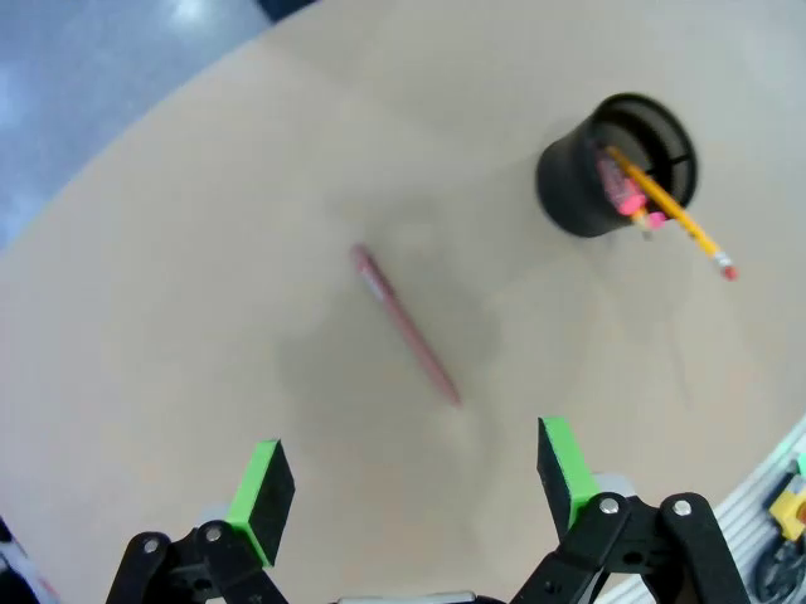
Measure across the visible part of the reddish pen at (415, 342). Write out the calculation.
True span ≈ 14.1 cm
Opposite edges: (353, 245), (455, 404)
Span in pixels = √((455 − 353)² + (404 − 245)²) = 189 px
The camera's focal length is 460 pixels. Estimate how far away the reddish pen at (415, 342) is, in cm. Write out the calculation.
Depth = focal length × true span / span in pixels = 460 × 14.1 / 189 = 34.3 cm
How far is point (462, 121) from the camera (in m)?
0.330
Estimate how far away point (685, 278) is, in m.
0.343
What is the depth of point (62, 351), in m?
0.329
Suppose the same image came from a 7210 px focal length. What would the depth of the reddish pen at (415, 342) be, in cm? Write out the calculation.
Depth = focal length × true span / span in pixels = 7210 × 14.1 / 189 = 537.9 cm
